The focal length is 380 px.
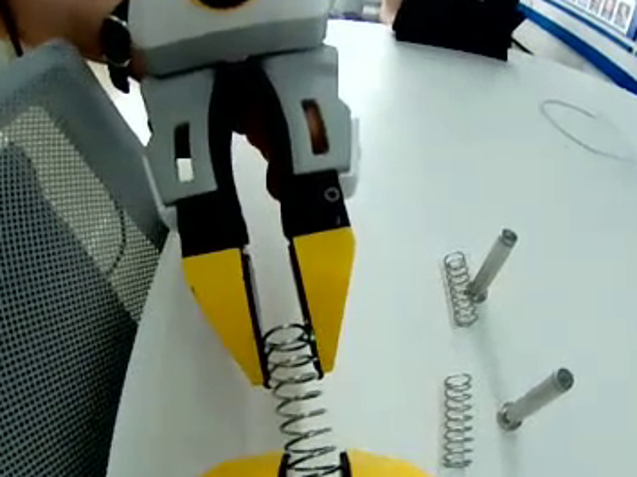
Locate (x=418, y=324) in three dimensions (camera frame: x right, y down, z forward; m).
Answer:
(0.061, 0.052, 0.221)

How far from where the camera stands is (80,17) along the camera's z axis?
202 mm

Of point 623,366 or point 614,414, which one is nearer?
point 614,414

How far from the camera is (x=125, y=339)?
9.10 inches

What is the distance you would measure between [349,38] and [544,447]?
64.6 cm

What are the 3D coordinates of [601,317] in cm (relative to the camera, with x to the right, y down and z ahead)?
(21.9, 5.5, 22.9)

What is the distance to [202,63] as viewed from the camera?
0.458 ft

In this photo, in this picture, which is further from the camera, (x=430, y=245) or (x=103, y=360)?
(x=430, y=245)

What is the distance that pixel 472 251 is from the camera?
0.267m

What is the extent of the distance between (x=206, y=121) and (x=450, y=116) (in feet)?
1.169

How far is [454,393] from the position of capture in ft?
0.627

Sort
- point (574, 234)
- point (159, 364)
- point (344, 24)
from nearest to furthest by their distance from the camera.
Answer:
point (159, 364), point (574, 234), point (344, 24)

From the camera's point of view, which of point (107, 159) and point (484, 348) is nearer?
point (484, 348)

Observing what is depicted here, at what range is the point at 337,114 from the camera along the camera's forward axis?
13.9cm

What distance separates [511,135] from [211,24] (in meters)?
0.388

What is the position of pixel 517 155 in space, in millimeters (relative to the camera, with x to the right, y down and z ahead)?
(216, -94, 368)

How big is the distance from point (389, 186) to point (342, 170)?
0.186 meters

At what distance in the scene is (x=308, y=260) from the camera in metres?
0.126

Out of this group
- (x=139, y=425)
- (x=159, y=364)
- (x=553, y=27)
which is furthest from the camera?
(x=553, y=27)

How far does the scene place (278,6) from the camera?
0.394 feet

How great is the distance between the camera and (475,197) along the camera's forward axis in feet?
1.020

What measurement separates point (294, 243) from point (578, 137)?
50.2 cm

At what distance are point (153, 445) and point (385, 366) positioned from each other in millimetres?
135
